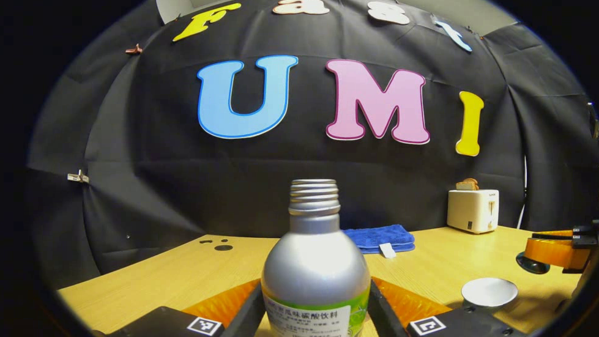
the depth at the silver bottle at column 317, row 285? It's roughly 7.3 centimetres from the lens.
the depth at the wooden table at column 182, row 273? It's roughly 29.2 centimetres from the lens.
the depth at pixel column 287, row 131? It's roughly 52.9 centimetres from the lens.
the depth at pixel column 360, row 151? It's roughly 54.2 centimetres from the lens.
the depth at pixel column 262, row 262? It's roughly 37.9 centimetres from the lens.
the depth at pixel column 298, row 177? It's roughly 54.7 centimetres from the lens.
